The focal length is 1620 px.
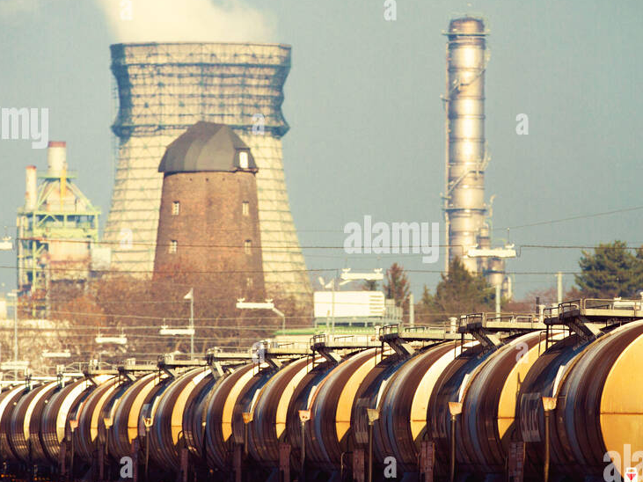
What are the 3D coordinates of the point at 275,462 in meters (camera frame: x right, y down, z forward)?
(-0.98, 4.75, 34.75)

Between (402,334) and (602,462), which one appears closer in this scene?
(602,462)

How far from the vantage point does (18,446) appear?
54.5 m

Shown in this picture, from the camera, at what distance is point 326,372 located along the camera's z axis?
3388cm

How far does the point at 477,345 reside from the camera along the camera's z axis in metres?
28.2

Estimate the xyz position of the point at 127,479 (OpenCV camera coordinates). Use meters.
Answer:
(-5.25, 6.48, 44.06)

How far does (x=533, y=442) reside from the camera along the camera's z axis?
76.9 ft

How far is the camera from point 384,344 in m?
32.7

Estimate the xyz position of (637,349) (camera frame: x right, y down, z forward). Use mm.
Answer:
(4175, 1436, 21233)

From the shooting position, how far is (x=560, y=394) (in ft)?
74.2

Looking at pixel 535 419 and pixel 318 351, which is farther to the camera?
pixel 318 351

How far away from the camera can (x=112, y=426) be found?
4499cm

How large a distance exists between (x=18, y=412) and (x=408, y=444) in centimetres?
2947

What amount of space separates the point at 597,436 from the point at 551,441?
68.6 inches

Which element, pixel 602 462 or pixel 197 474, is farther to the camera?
pixel 197 474

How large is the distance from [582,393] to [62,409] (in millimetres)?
31079

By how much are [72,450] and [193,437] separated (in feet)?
34.1

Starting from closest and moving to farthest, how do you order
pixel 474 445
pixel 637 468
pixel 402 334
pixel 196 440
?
pixel 637 468
pixel 474 445
pixel 402 334
pixel 196 440

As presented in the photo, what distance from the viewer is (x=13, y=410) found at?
183ft

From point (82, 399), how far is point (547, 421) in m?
28.8

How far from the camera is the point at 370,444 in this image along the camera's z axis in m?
29.2

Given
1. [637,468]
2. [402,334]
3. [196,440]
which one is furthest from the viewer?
[196,440]

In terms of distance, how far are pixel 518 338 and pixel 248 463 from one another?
11.4 meters
